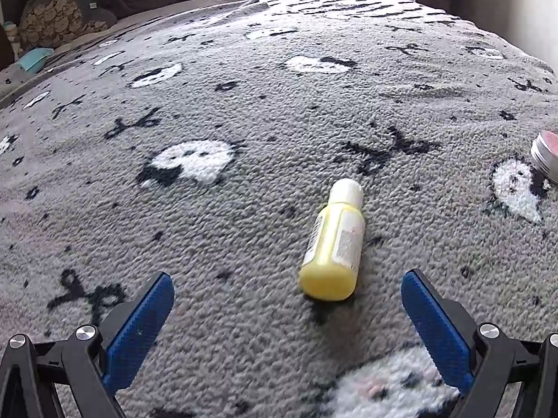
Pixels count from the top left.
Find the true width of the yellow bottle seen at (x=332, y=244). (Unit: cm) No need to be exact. 3
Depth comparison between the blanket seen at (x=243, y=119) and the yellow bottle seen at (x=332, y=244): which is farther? blanket
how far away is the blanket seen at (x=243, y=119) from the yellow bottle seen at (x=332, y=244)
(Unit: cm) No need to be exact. 18
